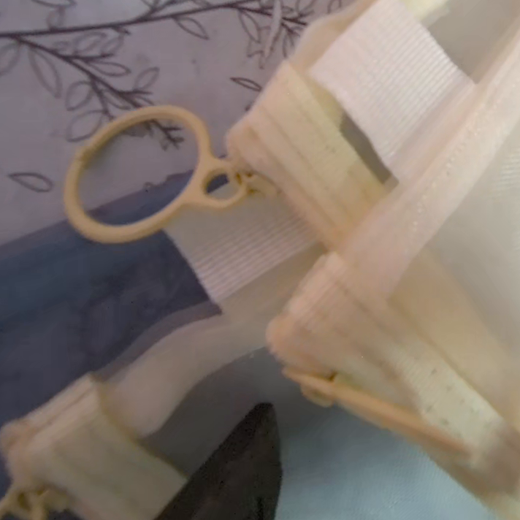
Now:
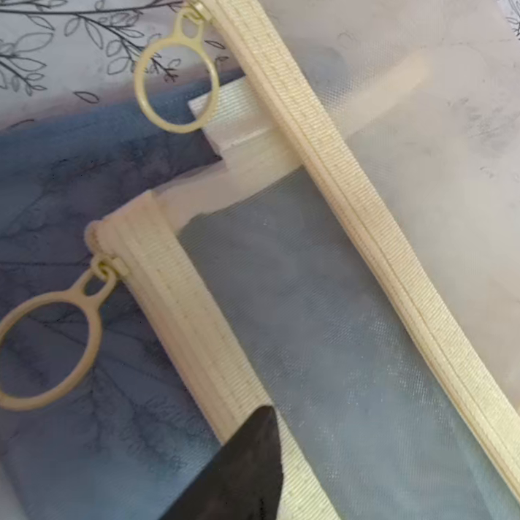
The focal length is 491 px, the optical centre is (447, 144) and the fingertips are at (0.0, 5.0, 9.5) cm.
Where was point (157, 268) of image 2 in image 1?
[115, 492]
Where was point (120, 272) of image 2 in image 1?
[54, 506]
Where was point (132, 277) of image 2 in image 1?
[77, 508]
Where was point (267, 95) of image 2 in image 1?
[305, 202]
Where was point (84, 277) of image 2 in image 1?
out of view
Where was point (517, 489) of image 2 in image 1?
out of view
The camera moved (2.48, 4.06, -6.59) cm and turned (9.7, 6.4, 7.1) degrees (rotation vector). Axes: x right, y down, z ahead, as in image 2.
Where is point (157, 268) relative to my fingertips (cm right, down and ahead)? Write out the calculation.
Match in image 1: (115, 492)
Lens distortion: small
Without the rotation = (115, 492) rotated by (-9.7, -6.4, -7.1) degrees = (25, 736)
Shift in y = 736 − 268 = 468 px
Pixels from centre = 736 − 144 = 592 px
Depth = (focal length × move down − pixels from centre × move ahead) ÷ shift = (491 × 4.06 − 592 × (-6.59)) ÷ 468 = (1993.46 − (-3901.28)) ÷ 468 = 5894.74 ÷ 468 = 12.6 cm
Right of the camera ≈ -7.4 cm
Down from the camera ≈ 3.0 cm
Offset = (right, down, depth) − fingertips = (-7.4, 3.0, 12.6) − (0.0, 5.0, 9.5) = (-7.4, -2.0, 3.1) cm
Between the fingers? no
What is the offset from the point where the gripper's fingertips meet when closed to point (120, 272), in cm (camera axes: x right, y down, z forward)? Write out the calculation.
Match in image 1: (54, 506)
Lens distortion: small
Without the rotation = (54, 506) rotated by (-9.7, -6.4, -7.1) degrees = (-62, 778)
Shift in y = 778 − 272 = 506 px
Pixels from centre = 778 − 144 = 634 px
Depth = (focal length × move down − pixels from centre × move ahead) ÷ shift = (491 × 4.06 − 634 × (-6.59)) ÷ 506 = (1993.46 − (-4178.06)) ÷ 506 = 6171.52 ÷ 506 = 12.2 cm
Right of the camera ≈ -8.1 cm
Down from the camera ≈ 3.0 cm
Offset = (right, down, depth) − fingertips = (-8.1, 3.0, 12.2) − (0.0, 5.0, 9.5) = (-8.1, -2.0, 2.7) cm
Between the fingers? no
